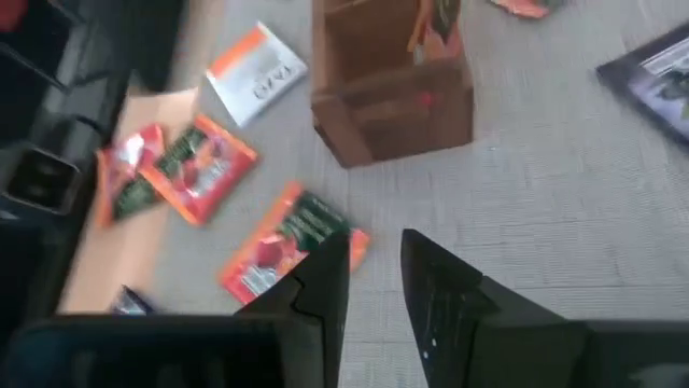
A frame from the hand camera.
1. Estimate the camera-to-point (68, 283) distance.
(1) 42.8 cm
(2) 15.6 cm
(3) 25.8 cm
(3)
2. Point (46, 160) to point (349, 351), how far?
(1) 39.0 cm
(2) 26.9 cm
(2)
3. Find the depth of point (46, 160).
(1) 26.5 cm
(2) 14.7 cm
(1)
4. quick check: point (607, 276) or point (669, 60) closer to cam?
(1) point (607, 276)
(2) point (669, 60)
(1)
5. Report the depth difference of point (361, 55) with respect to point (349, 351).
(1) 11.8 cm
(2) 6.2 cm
(2)
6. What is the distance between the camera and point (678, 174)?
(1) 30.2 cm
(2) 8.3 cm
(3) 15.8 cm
(3)
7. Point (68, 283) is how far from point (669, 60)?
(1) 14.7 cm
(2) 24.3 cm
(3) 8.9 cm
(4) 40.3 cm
(4)
